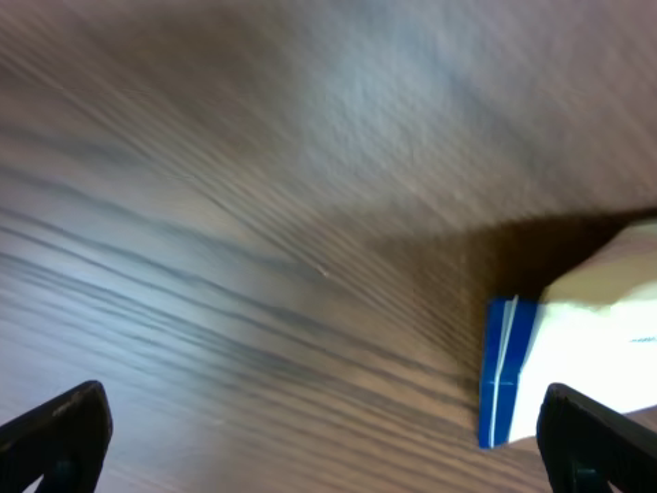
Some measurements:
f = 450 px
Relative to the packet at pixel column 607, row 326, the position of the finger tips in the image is lower.
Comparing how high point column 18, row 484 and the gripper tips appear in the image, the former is lower.
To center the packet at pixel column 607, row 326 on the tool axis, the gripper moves 10.6 centimetres right and 2.5 centimetres down.
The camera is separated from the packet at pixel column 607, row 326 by 16.4 centimetres.
